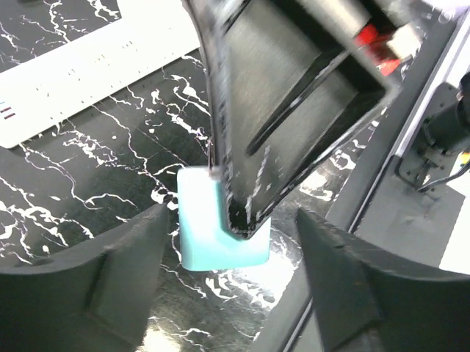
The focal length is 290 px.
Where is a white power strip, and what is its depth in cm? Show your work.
Position in the image: (51, 87)
Edges: (73, 41), (103, 97)
Span in pixels = √((103 − 73)² + (97 − 41)²) = 64 px
Actual span ≈ 8.2 cm
Distance = focal length × actual span / span in pixels = 290 × 8.2 / 64 = 37.2 cm
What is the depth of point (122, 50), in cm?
38.0
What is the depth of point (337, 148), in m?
0.108
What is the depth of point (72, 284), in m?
0.063
